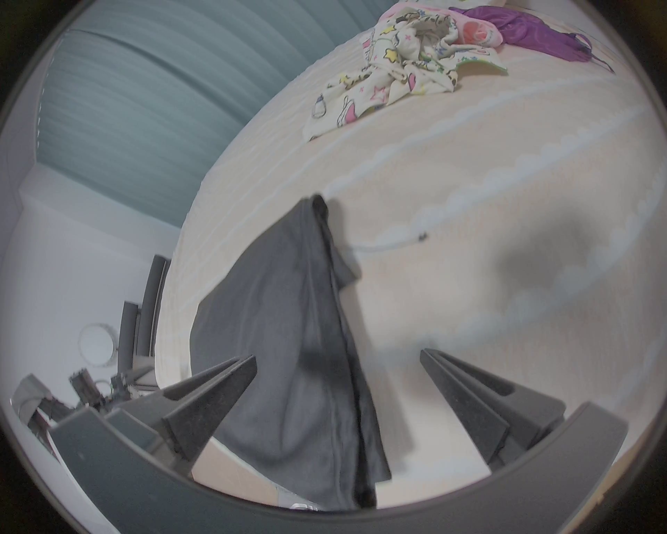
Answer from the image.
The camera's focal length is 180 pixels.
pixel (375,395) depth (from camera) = 9.5 cm.
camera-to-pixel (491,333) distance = 7.1 cm.
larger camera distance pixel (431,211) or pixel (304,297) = Pixel (304,297).
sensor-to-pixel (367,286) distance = 12.2 cm.
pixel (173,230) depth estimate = 185.0 cm.
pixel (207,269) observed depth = 34.1 cm.
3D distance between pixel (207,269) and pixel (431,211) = 41.2 cm.
